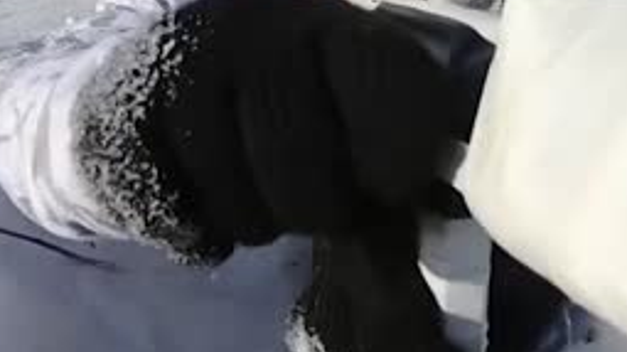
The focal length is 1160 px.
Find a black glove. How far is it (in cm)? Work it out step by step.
Location: (264, 124)
Edge pixels: (82, 148), (461, 99)
Size in pixels = √((461 − 82)² + (148 − 99)²) = 382 px
Physical size ≈ 22.2 cm
Depth = focal length × physical size ÷ size in pixels = 1160 × 22.2 ÷ 382 = 67.4 cm
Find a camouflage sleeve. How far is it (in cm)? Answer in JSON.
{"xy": [77, 62], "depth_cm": 77.8}
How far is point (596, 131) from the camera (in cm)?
44.4
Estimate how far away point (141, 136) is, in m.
0.695
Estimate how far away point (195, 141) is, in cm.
68.1
